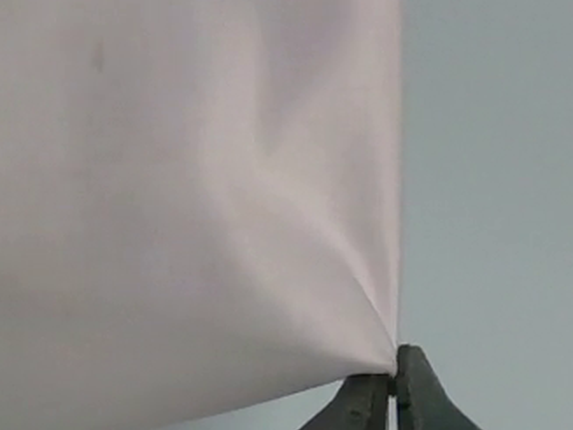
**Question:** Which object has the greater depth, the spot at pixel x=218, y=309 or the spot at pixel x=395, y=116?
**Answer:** The spot at pixel x=395, y=116.

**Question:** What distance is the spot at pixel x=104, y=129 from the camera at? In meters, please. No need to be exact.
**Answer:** Roughly 0.18 meters.

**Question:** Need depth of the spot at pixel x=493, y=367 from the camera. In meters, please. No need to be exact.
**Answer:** Roughly 0.23 meters.

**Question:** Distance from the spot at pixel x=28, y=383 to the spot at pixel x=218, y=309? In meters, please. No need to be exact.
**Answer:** Roughly 0.05 meters.

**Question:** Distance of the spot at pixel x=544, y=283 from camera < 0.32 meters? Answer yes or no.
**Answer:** Yes.

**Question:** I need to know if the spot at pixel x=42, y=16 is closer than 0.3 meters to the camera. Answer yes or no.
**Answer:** Yes.

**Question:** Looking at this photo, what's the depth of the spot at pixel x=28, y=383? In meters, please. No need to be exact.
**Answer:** Roughly 0.17 meters.

